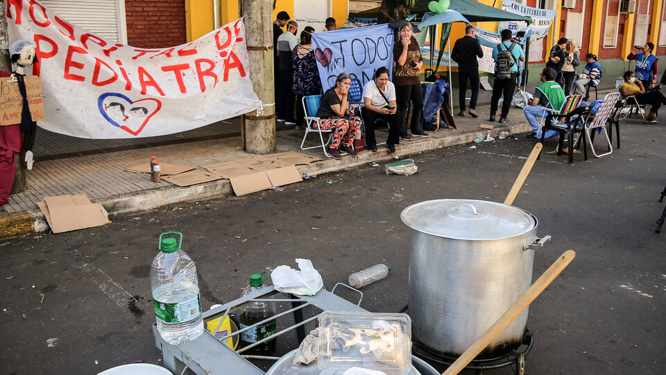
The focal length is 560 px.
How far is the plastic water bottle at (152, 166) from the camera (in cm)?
698.8
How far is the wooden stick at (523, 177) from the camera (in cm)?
347.1
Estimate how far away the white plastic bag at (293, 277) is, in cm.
326.0
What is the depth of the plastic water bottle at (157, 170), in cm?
687.1
